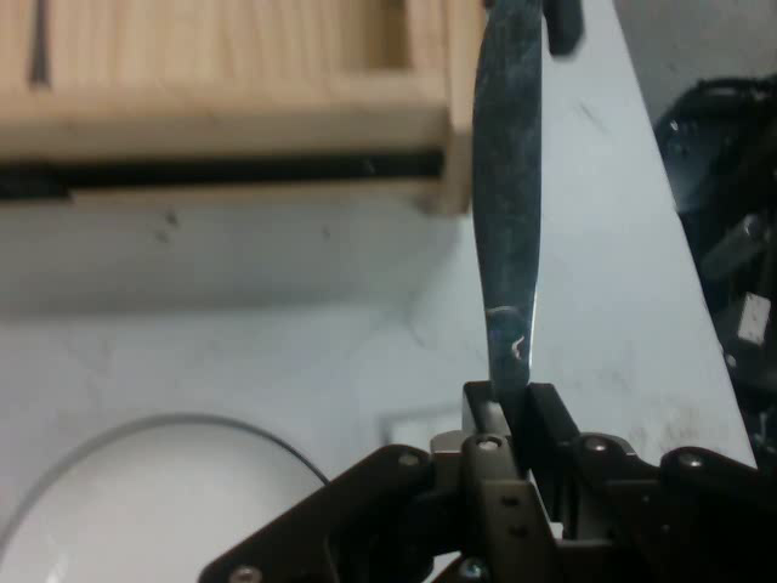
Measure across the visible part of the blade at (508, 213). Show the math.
Physical span ≈ 1.5 cm
Edge pixels: (473, 213), (539, 213)
Apparent span = 539 - 473 = 66 px
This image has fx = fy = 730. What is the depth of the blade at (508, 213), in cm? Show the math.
Depth = focal length * physical span / apparent span = 730 * 1.5 / 66 = 16.6 cm
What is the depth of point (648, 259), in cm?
37.3
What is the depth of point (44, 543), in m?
0.338
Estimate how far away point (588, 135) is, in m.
0.394
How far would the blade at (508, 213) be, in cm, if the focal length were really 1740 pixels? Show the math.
Depth = focal length * physical span / apparent span = 1740 * 1.5 / 66 = 39.5 cm
